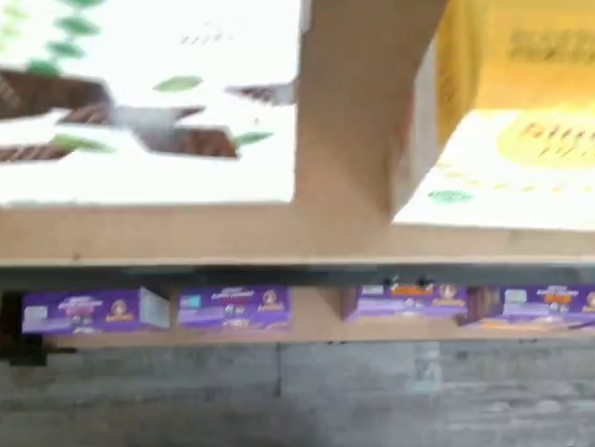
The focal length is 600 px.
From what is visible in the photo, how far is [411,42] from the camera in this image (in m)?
0.331

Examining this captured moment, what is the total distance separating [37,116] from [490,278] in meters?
0.255

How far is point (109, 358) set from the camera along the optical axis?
1026mm

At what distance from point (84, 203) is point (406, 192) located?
0.156 metres

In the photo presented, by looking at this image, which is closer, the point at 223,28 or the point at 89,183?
the point at 223,28

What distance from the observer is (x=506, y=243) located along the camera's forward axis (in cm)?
30.3

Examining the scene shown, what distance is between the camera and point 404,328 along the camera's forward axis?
3.119ft

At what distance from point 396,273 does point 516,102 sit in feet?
0.576

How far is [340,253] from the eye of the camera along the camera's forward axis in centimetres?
30.0

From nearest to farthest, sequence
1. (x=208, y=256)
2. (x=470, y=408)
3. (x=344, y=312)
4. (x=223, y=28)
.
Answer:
1. (x=223, y=28)
2. (x=208, y=256)
3. (x=344, y=312)
4. (x=470, y=408)

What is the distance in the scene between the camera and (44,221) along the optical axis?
304 mm

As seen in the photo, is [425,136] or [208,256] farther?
[208,256]

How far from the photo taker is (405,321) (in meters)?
0.944

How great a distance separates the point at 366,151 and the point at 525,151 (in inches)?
4.73

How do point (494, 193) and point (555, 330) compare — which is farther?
point (555, 330)

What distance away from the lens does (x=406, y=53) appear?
329mm

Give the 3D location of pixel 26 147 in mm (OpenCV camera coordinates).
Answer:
(-98, -28, 223)

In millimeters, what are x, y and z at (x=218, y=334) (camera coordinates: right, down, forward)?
(-125, 175, 951)

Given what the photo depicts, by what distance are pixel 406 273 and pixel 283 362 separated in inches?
28.28

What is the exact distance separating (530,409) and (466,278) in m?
0.761

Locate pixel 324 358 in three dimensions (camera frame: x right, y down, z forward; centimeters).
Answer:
(4.6, 22.8, 102.1)

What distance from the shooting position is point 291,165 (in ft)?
0.833

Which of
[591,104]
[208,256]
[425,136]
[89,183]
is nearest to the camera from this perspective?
[591,104]
